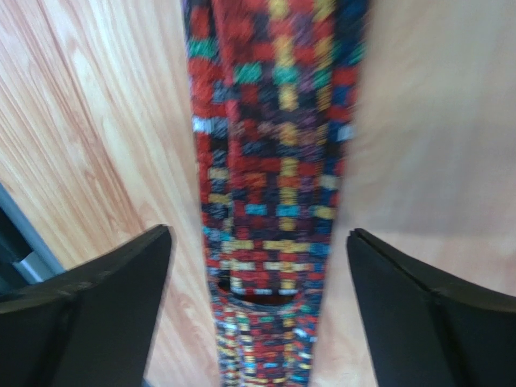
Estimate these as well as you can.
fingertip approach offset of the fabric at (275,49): 2.1 cm
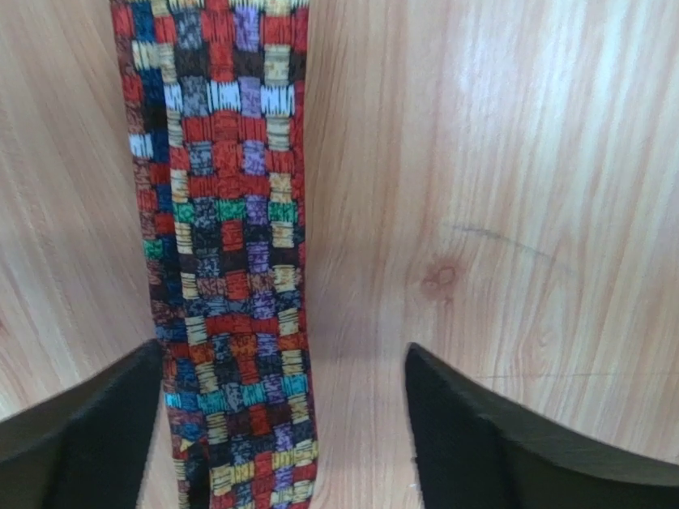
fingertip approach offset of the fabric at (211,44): 2.3 cm
